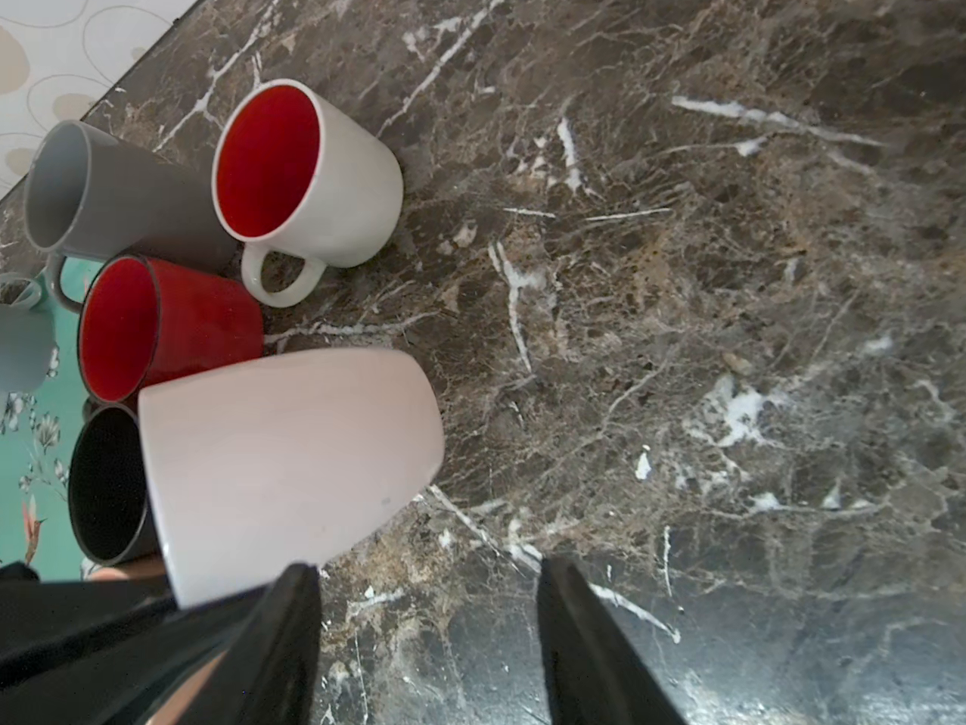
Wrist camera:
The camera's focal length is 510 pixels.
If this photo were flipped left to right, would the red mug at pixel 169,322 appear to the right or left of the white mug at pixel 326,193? right
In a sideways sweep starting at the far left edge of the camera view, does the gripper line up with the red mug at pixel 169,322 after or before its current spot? before
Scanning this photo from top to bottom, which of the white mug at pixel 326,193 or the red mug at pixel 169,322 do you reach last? the red mug
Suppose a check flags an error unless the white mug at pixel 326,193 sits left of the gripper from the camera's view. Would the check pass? yes
